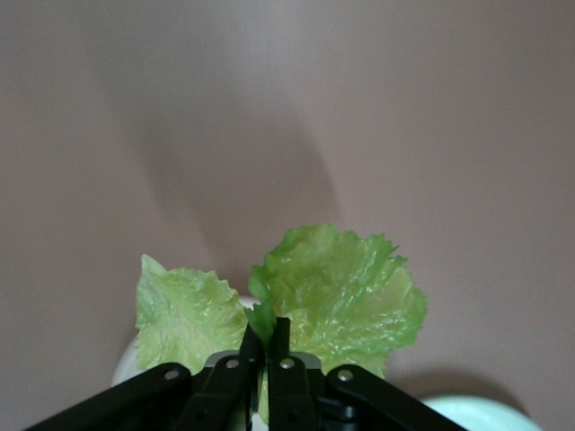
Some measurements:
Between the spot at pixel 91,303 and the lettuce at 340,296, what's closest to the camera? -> lettuce at 340,296
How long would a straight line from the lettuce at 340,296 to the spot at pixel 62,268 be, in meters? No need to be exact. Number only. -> 0.28
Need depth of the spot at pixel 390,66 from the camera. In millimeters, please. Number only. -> 293
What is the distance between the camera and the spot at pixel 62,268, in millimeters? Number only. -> 321
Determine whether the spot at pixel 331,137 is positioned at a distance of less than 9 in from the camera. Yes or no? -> no
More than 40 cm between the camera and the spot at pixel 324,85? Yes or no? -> no
